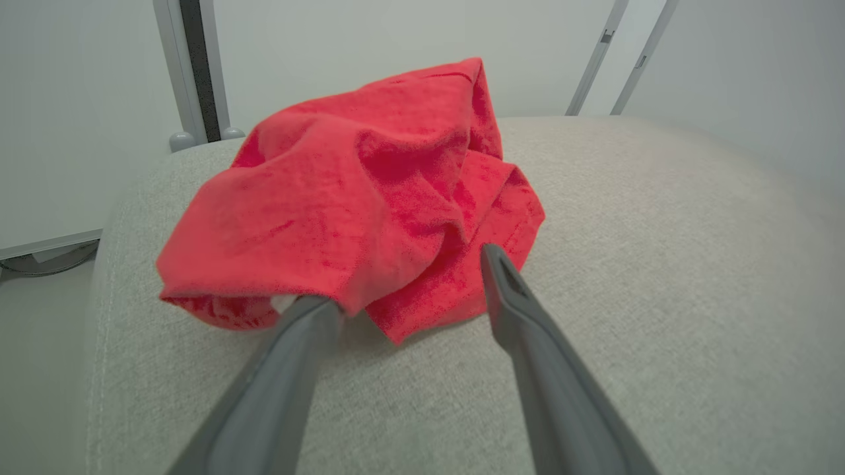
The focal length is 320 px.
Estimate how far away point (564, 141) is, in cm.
41.1
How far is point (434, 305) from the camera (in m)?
0.160
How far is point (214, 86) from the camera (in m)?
0.532
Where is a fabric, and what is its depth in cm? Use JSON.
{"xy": [362, 198], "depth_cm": 10.5}
